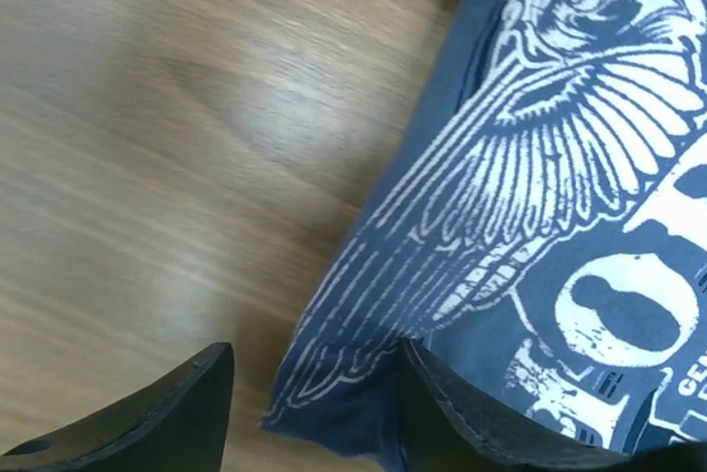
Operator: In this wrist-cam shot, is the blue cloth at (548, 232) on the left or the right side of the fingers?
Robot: right
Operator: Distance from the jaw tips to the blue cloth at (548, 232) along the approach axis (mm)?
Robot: 11 millimetres
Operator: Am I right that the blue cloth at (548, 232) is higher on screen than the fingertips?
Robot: yes
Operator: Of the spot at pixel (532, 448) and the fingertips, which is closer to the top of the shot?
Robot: the fingertips
